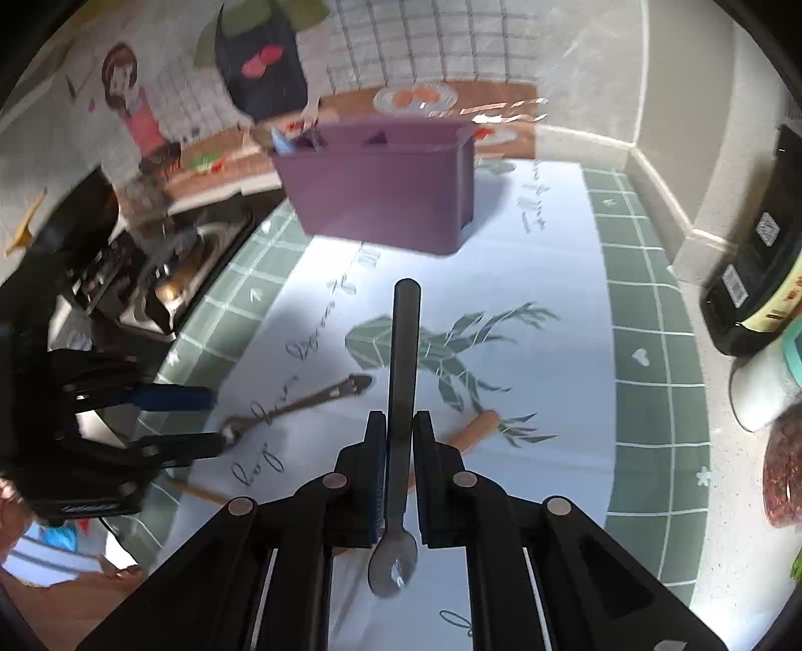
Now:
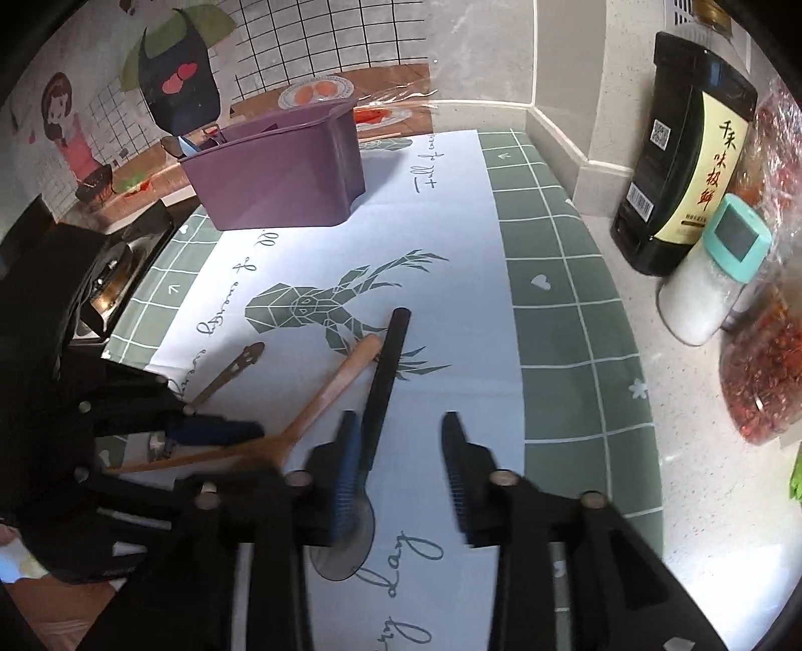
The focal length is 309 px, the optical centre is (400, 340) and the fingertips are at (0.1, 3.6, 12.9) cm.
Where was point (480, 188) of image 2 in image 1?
[588, 237]
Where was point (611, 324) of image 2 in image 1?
[693, 410]
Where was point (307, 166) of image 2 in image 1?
[423, 190]
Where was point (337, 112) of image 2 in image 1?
[461, 140]
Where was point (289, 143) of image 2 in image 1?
[408, 164]
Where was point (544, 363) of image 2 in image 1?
[634, 441]
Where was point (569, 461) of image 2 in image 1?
[638, 533]
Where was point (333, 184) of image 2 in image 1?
[449, 214]
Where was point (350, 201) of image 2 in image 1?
[460, 231]
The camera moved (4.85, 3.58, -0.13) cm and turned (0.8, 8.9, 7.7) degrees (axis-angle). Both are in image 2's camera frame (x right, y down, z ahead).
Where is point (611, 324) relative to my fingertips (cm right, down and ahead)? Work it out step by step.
In image 1: (693, 410)
Lens distortion: too large to triangulate
Estimated depth: about 17.2 cm
Right of the camera: about 14.2 cm
Down from the camera: about -1.1 cm
Offset = (right, down, depth) - fingertips = (14.2, -1.1, 17.2) - (0.1, 3.6, 12.9) = (14.1, -4.7, 4.3) cm
Would the fingertips close on that exact spot? no
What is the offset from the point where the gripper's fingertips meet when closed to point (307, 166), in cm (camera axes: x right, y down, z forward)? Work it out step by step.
In image 1: (423, 190)
Lens distortion: too large to triangulate
Estimated depth: about 22.1 cm
Right of the camera: about -7.8 cm
Down from the camera: about -14.6 cm
Offset = (right, down, depth) - fingertips = (-7.8, -14.6, 22.1) - (0.1, 3.6, 12.9) = (-7.9, -18.2, 9.2) cm
Would the fingertips close on that exact spot? no
